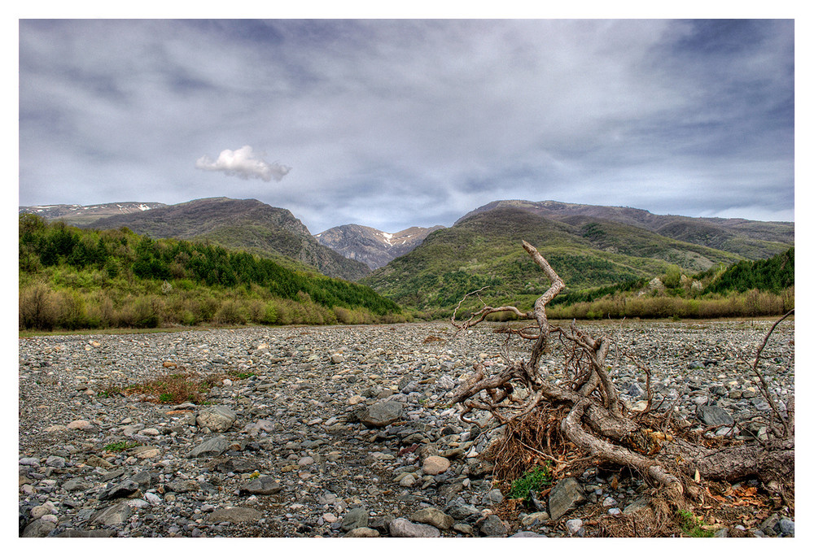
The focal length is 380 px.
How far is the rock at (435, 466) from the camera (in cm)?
518.0
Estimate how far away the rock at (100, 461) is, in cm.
511.7
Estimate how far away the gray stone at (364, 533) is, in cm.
360.5
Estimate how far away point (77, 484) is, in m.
4.500
